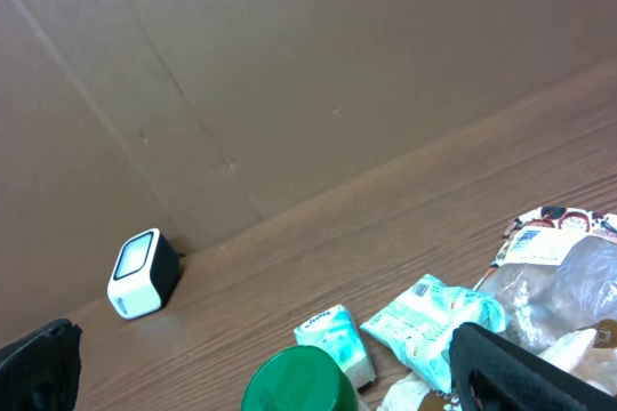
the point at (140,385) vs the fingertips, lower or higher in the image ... lower
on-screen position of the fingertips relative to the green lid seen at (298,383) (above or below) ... above
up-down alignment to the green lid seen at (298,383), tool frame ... 5 inches down
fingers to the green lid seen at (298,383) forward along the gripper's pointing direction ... 3 inches
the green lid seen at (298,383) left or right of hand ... right
